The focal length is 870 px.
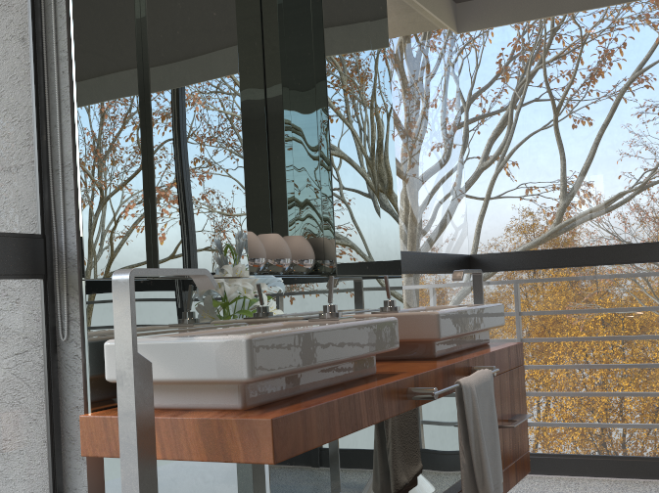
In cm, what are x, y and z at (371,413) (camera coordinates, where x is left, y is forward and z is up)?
(-9, 194, -38)

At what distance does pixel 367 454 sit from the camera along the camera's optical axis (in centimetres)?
202

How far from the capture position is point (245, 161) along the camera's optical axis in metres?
2.84

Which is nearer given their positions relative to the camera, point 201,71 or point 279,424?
point 279,424

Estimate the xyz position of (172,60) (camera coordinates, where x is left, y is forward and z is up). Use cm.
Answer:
(38, 212, 45)

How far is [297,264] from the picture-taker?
2.77 m

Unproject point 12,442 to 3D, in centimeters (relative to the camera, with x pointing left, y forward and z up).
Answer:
(193, 529, -120)

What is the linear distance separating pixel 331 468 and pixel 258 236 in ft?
3.26

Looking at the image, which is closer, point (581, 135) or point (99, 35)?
point (99, 35)

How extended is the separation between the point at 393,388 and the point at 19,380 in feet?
12.5

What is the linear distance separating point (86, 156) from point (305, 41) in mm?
1265

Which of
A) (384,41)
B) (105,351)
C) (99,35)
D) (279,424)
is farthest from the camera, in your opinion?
(384,41)

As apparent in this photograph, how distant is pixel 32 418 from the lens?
16.8 feet

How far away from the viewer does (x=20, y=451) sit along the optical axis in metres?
5.29

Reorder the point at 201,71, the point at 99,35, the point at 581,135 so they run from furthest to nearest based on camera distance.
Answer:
1. the point at 581,135
2. the point at 201,71
3. the point at 99,35

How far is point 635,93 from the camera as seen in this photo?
6.07 meters

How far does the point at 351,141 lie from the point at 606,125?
1353 cm

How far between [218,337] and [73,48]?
0.70 meters

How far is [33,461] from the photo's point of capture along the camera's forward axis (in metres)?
5.08

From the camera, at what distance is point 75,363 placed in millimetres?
1816

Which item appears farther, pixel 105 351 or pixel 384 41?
pixel 384 41

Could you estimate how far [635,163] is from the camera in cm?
594

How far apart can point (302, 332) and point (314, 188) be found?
3.81 feet
